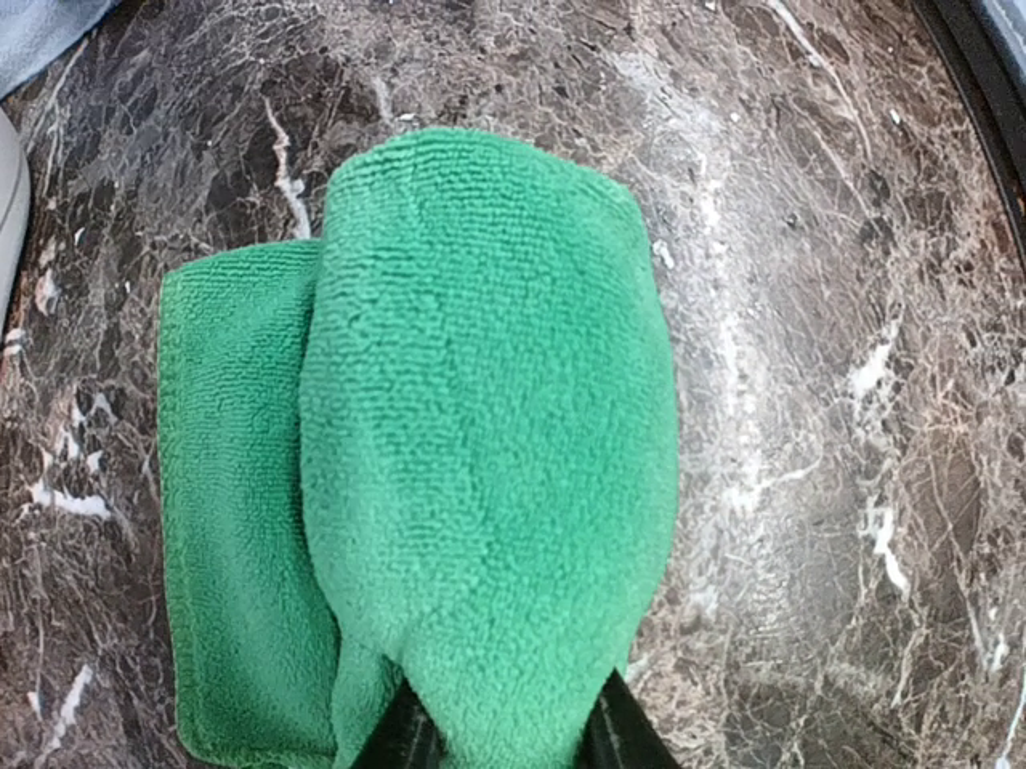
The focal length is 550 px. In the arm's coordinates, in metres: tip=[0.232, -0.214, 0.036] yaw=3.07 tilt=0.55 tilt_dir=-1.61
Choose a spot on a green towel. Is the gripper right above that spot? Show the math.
Green towel: pixel (446, 367)
Going straight down, the gripper lands at: (513, 677)
Gap right in the image ≈ -0.007 m
Gap up in the image ≈ 0.054 m
Image right, in the arm's axes = (cos(yaw), sin(yaw)) = (cos(3.07), sin(3.07)) = (-0.997, 0.072)
Image up, in the arm's axes = (-sin(yaw), cos(yaw)) = (-0.072, -0.997)
Move = gap right × image right + gap up × image up = -0.007 × (-0.997, 0.072) + 0.054 × (-0.072, -0.997) = (0.003, -0.054) m
New position = tip + move = (0.232, -0.214) + (0.003, -0.054) = (0.235, -0.268) m
Length of the move = √(0.003² + (-0.054)²) = 0.054 m
Lined up (within 0.02 m)? 0.054 ≥ 0.02, so no
